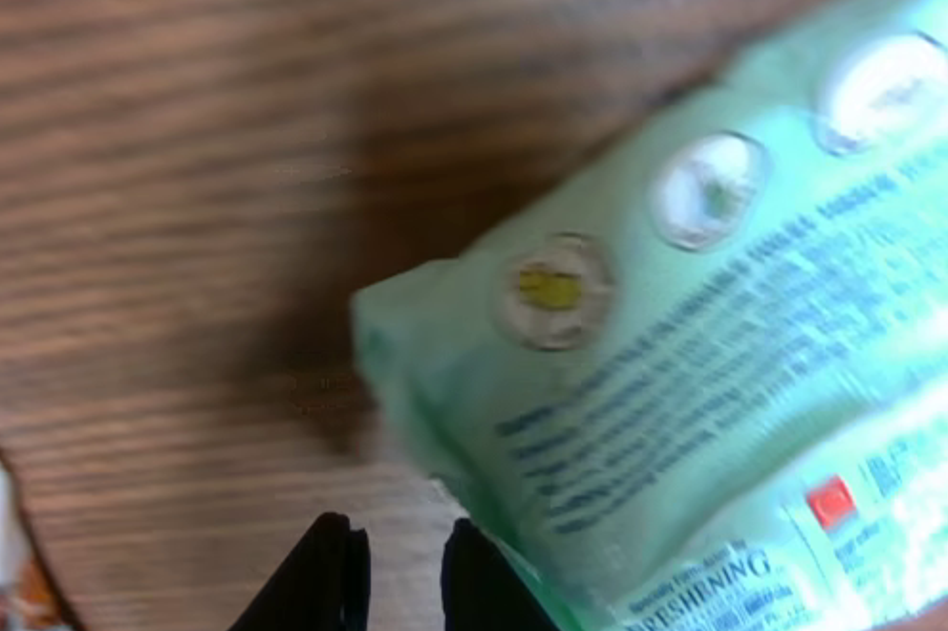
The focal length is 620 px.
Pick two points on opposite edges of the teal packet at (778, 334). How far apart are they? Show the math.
Actual size ≈ 7.0 cm
Endpoints: (648, 125), (941, 595)
Size in the image = √((941 − 648)² + (595 − 125)²) = 554 px
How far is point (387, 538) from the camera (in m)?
0.115
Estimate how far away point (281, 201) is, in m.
0.096
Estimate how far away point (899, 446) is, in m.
0.072
